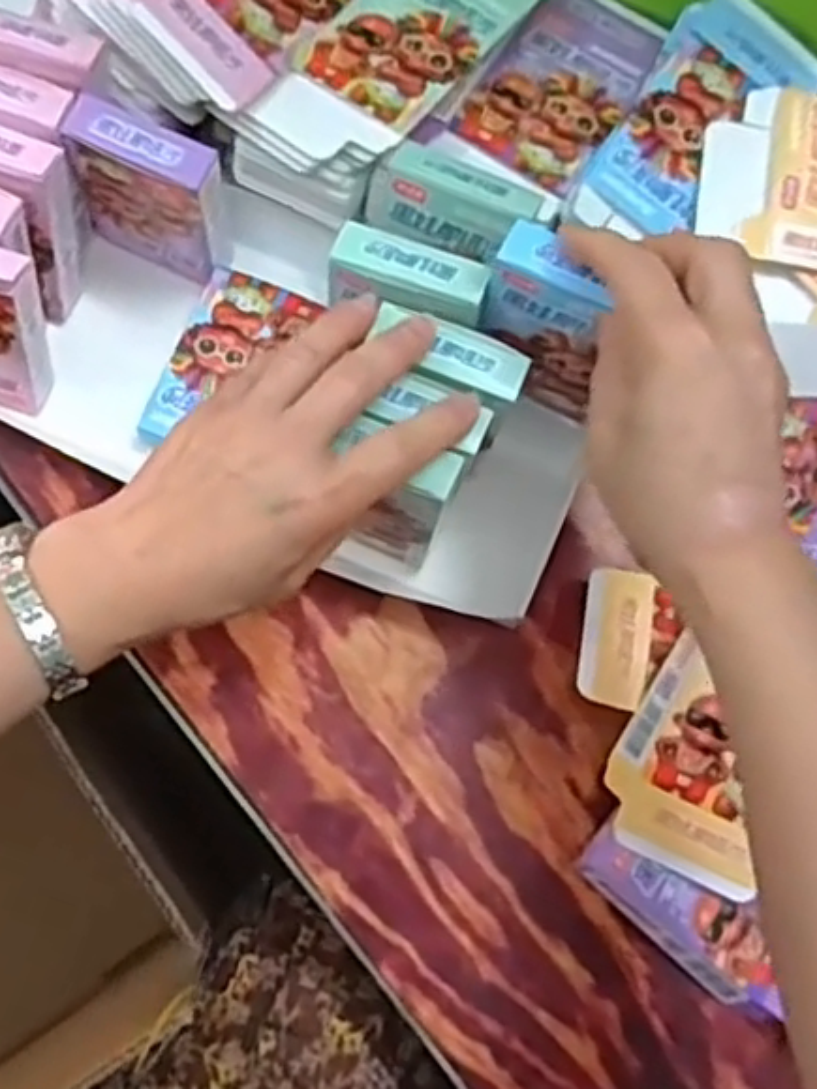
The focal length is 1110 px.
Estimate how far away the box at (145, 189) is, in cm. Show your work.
Edge pixels: (62, 142), (226, 215)
Real size ≈ 8.2 cm
Size in pixels = √((226 − 62)² + (215 − 142)²) = 180 px
Depth = focal length × real size ÷ size in pixels = 1110 × 8.2 ÷ 180 = 50.6 cm
